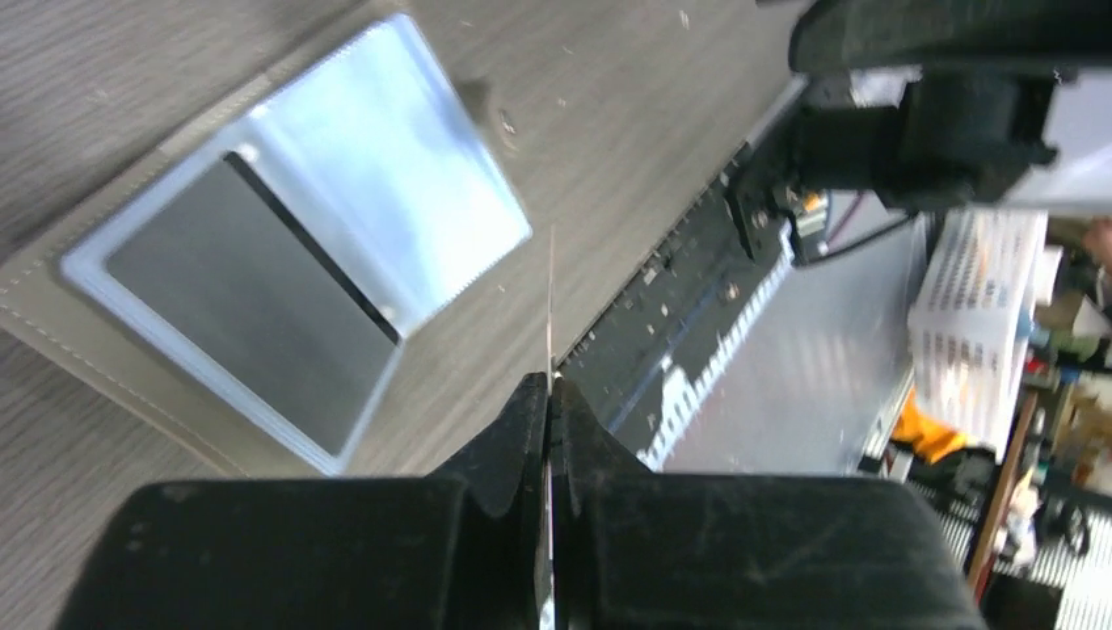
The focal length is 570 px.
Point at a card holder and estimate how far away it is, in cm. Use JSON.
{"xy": [249, 282], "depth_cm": 16.5}
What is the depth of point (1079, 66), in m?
0.13
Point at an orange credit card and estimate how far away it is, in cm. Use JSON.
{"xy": [550, 299], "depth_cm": 28.9}
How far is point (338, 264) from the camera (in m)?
0.20
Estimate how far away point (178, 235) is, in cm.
14.9
